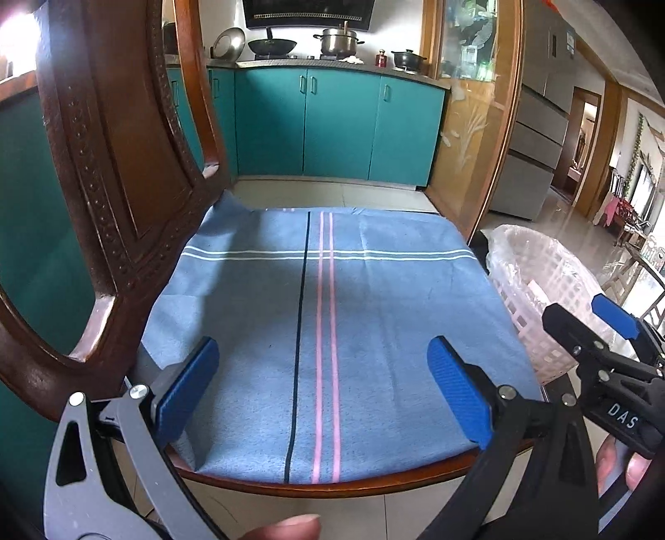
Q: The point at <409, 352> is how far from the camera (inches)? Round it.
A: Around 9 inches.
Q: The point at <455, 95>: more than 100 inches from the lens or not? Yes or no?
A: No.
Q: If you stretched a string from the point at <455, 95> straight to the point at <525, 275>, how long would it be (inches)? Round it.
A: Around 52 inches.
Q: Could you figure out which of the point at <203, 371> and the point at <247, 141> is farther away?
A: The point at <247, 141>.
Q: How far does the camera sit from the point at <473, 227> (inches)? Round it.
A: Around 43 inches.
Q: Depth reading at the point at <422, 170> (inches)? Round it.
A: Around 60 inches.
